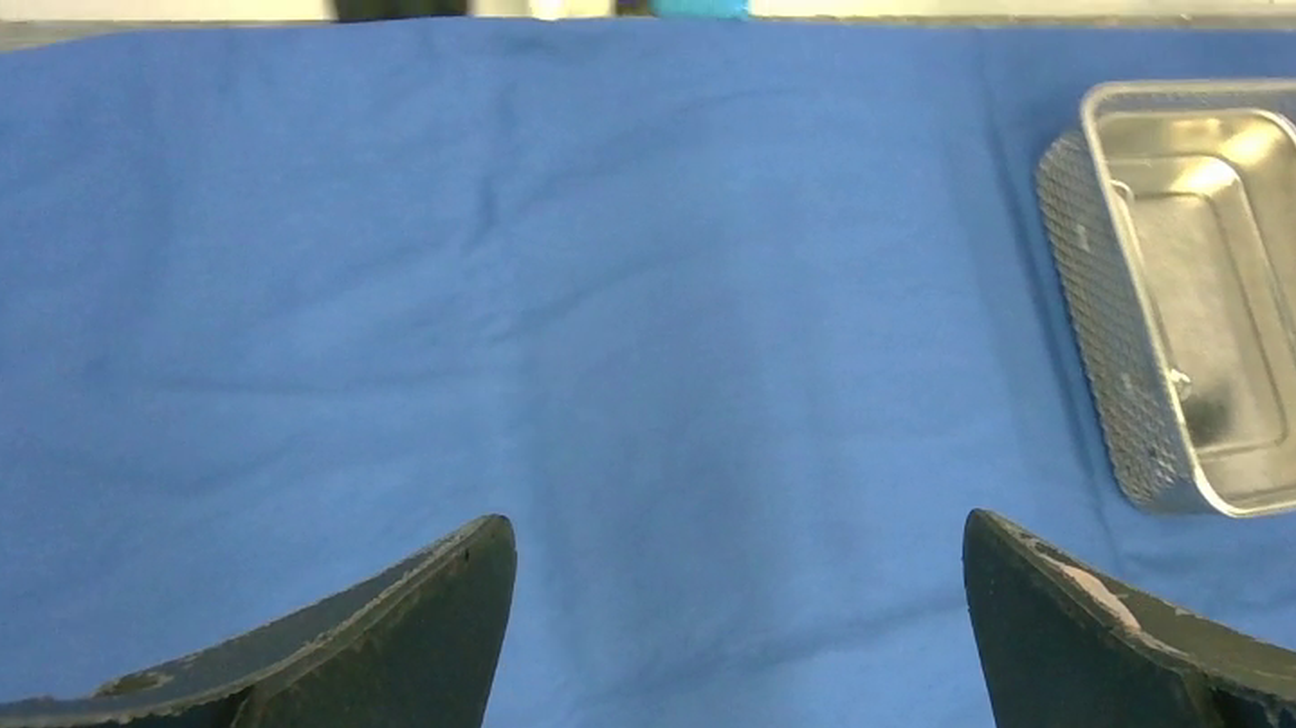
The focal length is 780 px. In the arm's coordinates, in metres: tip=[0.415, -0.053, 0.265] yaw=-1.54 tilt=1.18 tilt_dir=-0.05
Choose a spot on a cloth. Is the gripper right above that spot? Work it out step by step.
Cloth: pixel (597, 278)
Where the gripper would land: (650, 615)
Offset right in the picture ~ -0.034 m
Offset up in the picture ~ 0.175 m
Picture right, in the arm's axes = (cos(yaw), sin(yaw)) = (cos(-1.54), sin(-1.54)) = (0.031, -1.000)
Picture up, in the arm's axes = (-sin(yaw), cos(yaw)) = (1.000, 0.031)
Move = offset right * picture right + offset up * picture up = -0.034 * (0.031, -1.000) + 0.175 * (1.000, 0.031) = (0.174, 0.039) m
New position = tip + move = (0.415, -0.053) + (0.174, 0.039) = (0.589, -0.014) m
Distance to move = sqrt(0.174**2 + 0.039**2) = 0.178 m
Lined up (within 0.02 m)? 0.178 >= 0.02, so no
